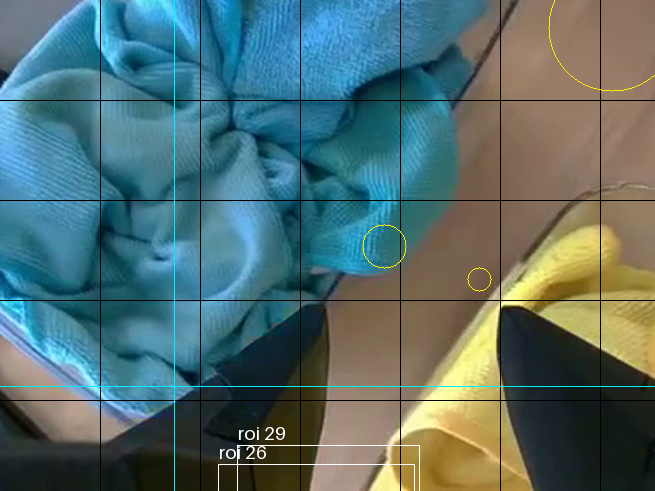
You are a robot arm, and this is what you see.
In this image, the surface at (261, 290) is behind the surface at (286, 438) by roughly 15.1 cm.
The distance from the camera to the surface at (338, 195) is 23.4 cm.
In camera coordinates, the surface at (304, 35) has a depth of 22.9 cm.
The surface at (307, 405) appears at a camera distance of 8.5 cm.
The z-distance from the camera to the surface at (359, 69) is 22.1 cm.
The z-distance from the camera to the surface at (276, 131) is 24.3 cm.
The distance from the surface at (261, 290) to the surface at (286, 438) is 15.2 cm.
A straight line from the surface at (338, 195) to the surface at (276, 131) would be 4.0 cm long.
